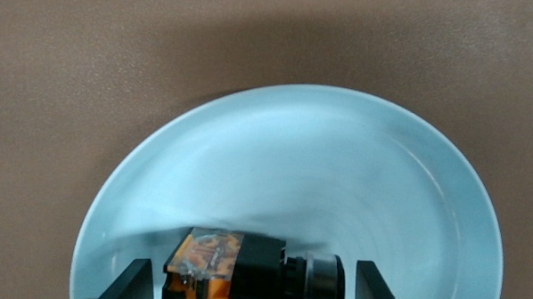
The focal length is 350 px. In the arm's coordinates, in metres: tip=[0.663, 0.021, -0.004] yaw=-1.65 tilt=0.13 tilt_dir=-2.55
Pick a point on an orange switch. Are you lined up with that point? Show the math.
Orange switch: at (245, 283)
Where the gripper would land: (253, 279)
Offset right in the picture ≈ -0.004 m
Offset up in the picture ≈ 0.020 m
Picture right, in the arm's axes = (cos(yaw), sin(yaw)) = (cos(-1.65), sin(-1.65)) = (-0.079, -0.997)
Picture up, in the arm's axes = (-sin(yaw), cos(yaw)) = (0.997, -0.079)
Move = offset right · picture right + offset up · picture up = -0.004 · (-0.079, -0.997) + 0.020 · (0.997, -0.079) = (0.020, 0.002) m
Target = tip + move = (0.663, 0.021) + (0.020, 0.002) = (0.683, 0.023) m
Length of the move = √(0.020² + 0.002²) = 0.02010 m
Lined up (within 0.02 m)? 0.02010 ≥ 0.02, so no
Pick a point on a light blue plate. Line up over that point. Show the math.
Light blue plate: at (345, 162)
Where the gripper would land: (253, 279)
Offset right in the picture ≈ 0.041 m
Offset up in the picture ≈ 0.056 m
Picture right, in the arm's axes = (cos(yaw), sin(yaw)) = (cos(-1.65), sin(-1.65)) = (-0.079, -0.997)
Picture up, in the arm's axes = (-sin(yaw), cos(yaw)) = (0.997, -0.079)
Move = offset right · picture right + offset up · picture up = 0.041 · (-0.079, -0.997) + 0.056 · (0.997, -0.079) = (0.053, -0.045) m
Target = tip + move = (0.663, 0.021) + (0.053, -0.045) = (0.716, -0.024) m
Length of the move = √(0.053² + (-0.045)²) = 0.070 m
Lined up to begin with (within 0.02 m)? 0.070 ≥ 0.02, so no
